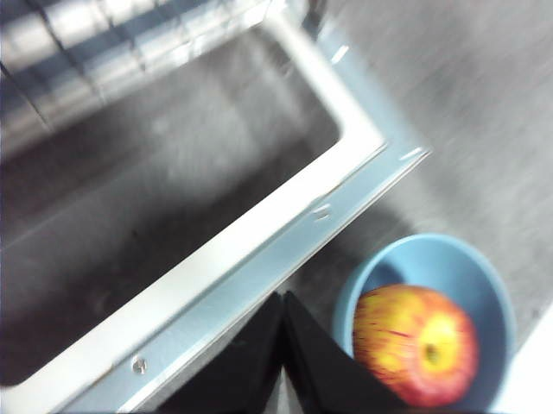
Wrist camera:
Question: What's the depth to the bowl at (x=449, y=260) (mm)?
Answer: 260

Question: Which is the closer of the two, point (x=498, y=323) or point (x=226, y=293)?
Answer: point (x=226, y=293)

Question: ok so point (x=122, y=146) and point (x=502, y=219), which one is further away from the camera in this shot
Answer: point (x=502, y=219)

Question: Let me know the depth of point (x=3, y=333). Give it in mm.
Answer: 208

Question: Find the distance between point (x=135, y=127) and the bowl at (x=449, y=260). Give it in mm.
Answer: 221

